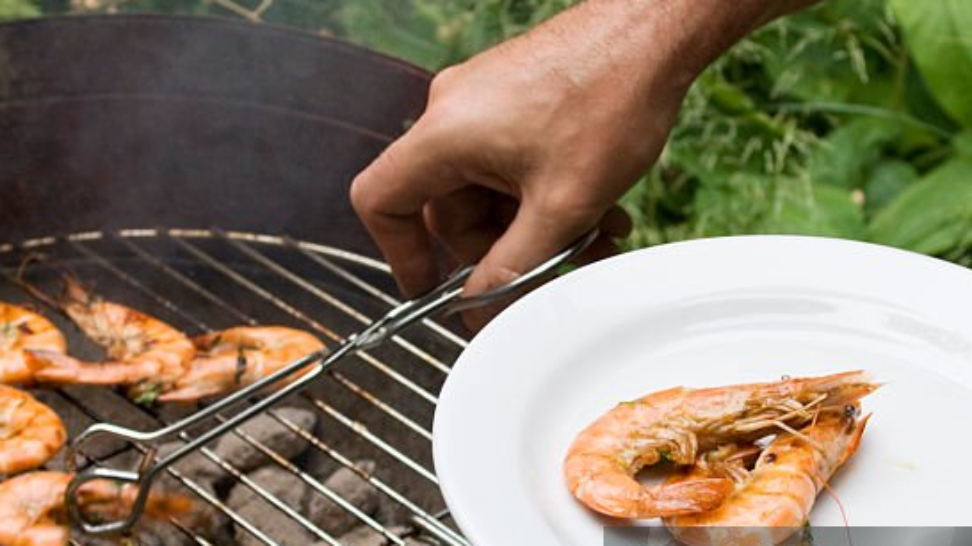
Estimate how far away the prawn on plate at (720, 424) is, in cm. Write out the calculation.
Opposite edges: (573, 440), (875, 389)
True span ≈ 34.7 cm
Apparent span = √((875 − 573)² + (440 − 389)²) = 306 px
Focal length ≈ 1660 px
Distance from the camera = focal length × true span / apparent span = 1660 × 34.7 / 306 = 188.2 cm
